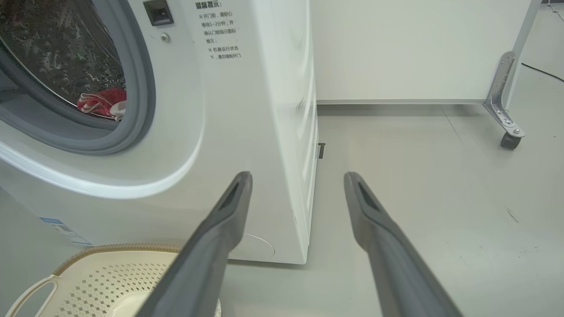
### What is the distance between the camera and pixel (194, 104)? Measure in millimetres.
roughly 253 mm

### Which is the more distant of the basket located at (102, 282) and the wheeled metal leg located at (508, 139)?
the wheeled metal leg

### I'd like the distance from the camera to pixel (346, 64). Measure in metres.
roughly 0.734 m

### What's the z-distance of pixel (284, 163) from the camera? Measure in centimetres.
roughly 27.3 cm

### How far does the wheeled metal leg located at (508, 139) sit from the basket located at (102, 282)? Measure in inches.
roughly 40.0 in

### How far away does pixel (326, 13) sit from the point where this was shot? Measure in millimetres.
roughly 645 mm

